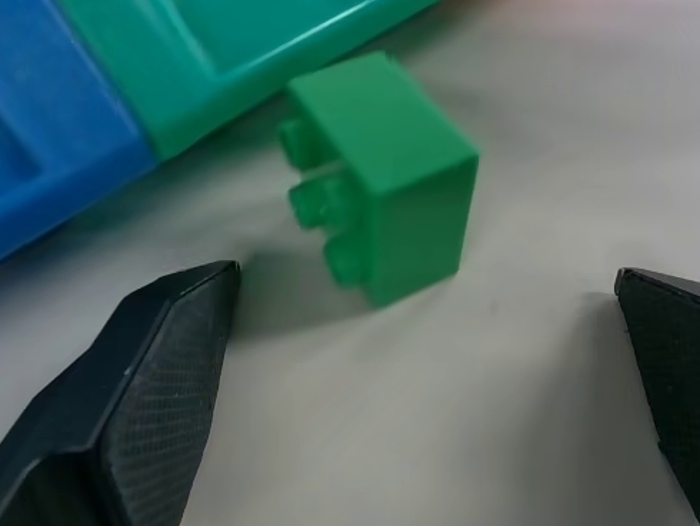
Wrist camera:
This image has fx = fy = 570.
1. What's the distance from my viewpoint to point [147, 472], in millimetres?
Roughly 66 millimetres.
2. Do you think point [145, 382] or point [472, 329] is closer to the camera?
Point [145, 382] is nearer the lens.
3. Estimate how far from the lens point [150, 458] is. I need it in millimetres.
Looks like 67 millimetres.
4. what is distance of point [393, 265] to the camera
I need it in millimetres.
93 millimetres from the camera.
